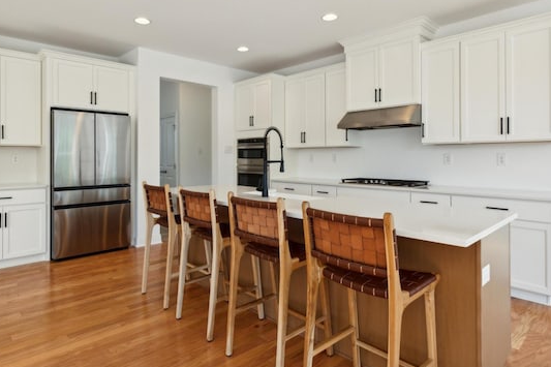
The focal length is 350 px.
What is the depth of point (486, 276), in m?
1.598
